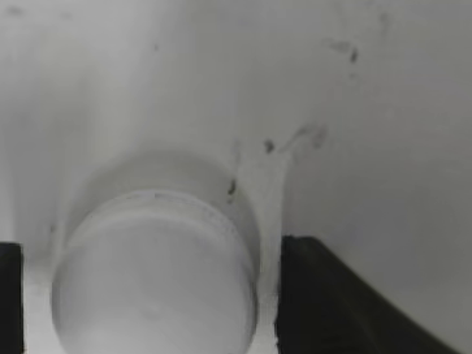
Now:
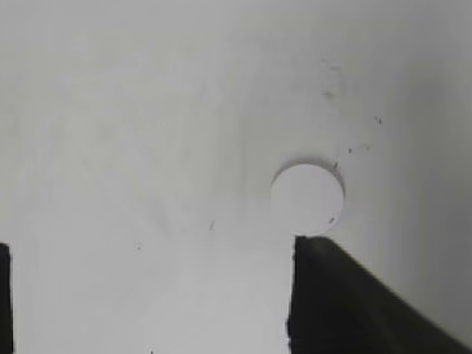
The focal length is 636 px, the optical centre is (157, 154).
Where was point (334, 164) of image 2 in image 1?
[230, 186]
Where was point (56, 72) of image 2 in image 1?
out of view
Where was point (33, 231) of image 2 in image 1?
out of view
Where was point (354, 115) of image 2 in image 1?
[280, 41]
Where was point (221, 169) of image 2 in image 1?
out of view
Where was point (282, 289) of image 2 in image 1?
out of view
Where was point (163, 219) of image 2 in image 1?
out of view
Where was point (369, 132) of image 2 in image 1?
[327, 90]
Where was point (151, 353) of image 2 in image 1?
out of view
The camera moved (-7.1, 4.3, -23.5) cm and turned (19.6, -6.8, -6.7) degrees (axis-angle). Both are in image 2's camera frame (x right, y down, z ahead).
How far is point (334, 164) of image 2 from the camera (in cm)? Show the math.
Match in image 1: (230, 186)
Lens distortion: small
With the camera's turn undone = (230, 186) rotated by (-19.6, 6.8, 6.7) degrees = (300, 435)
Parallax in y = 435 - 164 = 271 px
Pixels from centre = 435 - 154 = 281 px
Depth = (focal length * move down - pixels from centre * move ahead) / parallax = (636 * 4.3 - 281 * (-23.5)) / 271 = (2734.8 - (-6603.5)) / 271 = 9338.3 / 271 = 34.5 cm
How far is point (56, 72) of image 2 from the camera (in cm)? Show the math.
Match in image 1: out of view, so can't triangulate
Depth by eye: about 38.6 cm
